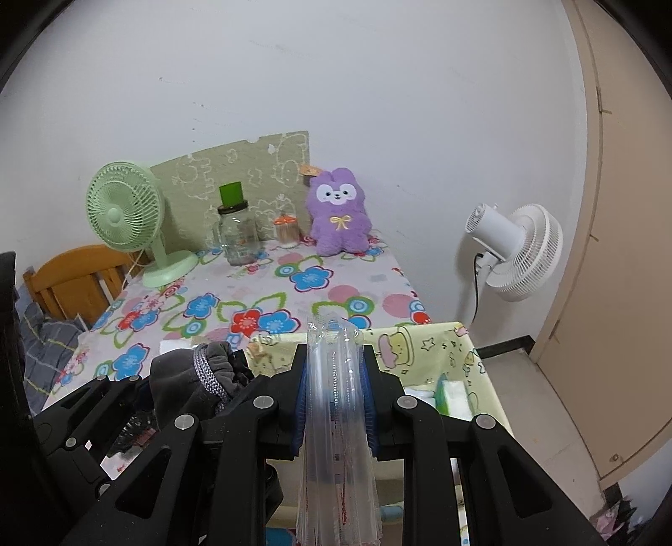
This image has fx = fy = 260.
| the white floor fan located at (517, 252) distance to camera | 21.7 inches |
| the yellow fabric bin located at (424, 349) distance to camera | 8.9 inches |
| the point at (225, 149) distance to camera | 22.0 inches |
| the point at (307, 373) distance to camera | 4.0 inches |
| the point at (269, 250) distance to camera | 25.1 inches |
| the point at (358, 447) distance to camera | 3.2 inches |
